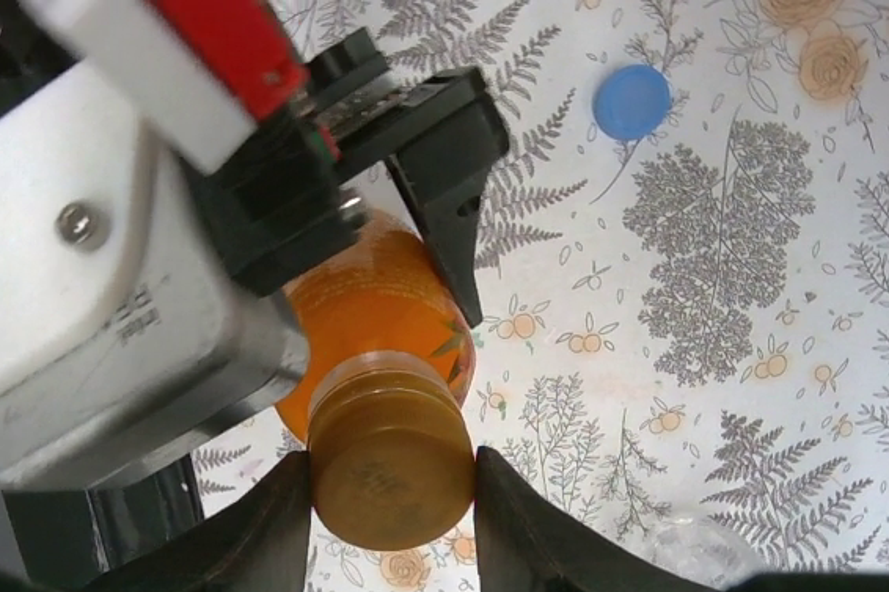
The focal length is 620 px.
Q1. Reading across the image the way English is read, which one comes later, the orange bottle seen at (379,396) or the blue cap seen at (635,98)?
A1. The blue cap.

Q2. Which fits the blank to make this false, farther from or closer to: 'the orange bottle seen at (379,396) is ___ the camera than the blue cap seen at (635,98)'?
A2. Farther from.

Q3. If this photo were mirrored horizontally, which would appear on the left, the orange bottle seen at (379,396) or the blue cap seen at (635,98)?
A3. The blue cap.

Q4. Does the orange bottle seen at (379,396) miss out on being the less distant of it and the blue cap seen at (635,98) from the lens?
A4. No.

